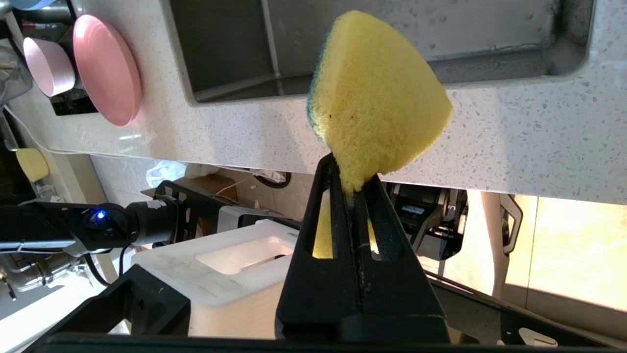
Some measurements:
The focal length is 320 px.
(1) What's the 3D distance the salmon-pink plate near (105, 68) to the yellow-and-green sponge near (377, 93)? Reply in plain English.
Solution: Somewhere around 68.2 cm.
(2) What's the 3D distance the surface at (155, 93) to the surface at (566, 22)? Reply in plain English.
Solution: Somewhere around 59.9 cm.
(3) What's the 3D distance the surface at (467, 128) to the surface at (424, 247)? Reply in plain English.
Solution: Somewhere around 95.8 cm.
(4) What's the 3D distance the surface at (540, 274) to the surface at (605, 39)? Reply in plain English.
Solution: Somewhere around 121.5 cm.
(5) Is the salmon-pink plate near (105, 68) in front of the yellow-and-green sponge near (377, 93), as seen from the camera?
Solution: No.
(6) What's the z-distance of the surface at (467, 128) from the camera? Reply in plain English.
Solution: The depth is 29.2 cm.
